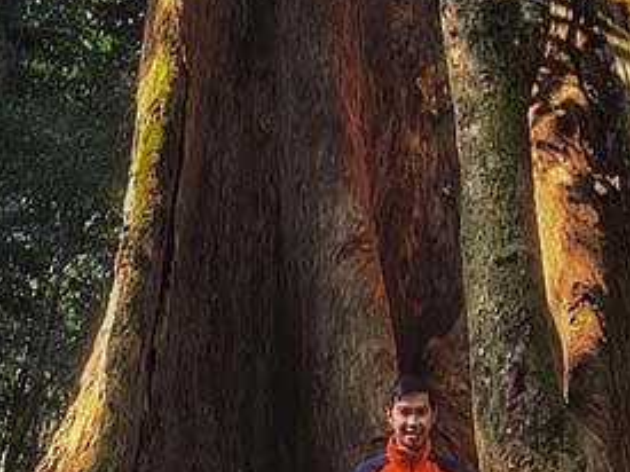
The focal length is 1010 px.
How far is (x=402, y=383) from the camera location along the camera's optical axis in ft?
14.2

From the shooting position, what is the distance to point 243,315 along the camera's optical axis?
6.10 m

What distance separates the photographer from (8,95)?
16543 millimetres

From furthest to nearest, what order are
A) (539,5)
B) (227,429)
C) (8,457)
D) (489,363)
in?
(8,457), (227,429), (539,5), (489,363)

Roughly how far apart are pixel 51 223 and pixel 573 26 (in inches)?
517

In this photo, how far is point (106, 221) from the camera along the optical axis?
17.2 m

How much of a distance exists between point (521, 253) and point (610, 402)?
37.5 inches

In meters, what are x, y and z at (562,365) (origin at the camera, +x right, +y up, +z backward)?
(1.10, -0.58, -4.47)

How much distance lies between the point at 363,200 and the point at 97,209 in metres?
11.6

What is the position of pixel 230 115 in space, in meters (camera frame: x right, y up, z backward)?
(-0.54, 0.75, -6.58)

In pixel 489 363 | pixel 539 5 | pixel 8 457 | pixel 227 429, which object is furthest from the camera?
pixel 8 457

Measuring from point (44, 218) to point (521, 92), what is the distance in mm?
14198

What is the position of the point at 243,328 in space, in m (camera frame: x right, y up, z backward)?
(-0.42, -0.56, -6.06)

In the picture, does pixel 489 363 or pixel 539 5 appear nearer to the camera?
pixel 489 363

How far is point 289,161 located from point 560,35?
181 cm

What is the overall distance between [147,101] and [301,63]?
142 cm

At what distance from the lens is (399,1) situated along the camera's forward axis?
699cm

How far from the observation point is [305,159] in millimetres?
6394

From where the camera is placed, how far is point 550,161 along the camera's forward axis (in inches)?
211

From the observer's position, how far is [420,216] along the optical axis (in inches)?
247

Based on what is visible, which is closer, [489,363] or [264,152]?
[489,363]

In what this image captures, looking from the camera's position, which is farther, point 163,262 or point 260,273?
point 260,273

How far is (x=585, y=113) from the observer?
5.55 metres
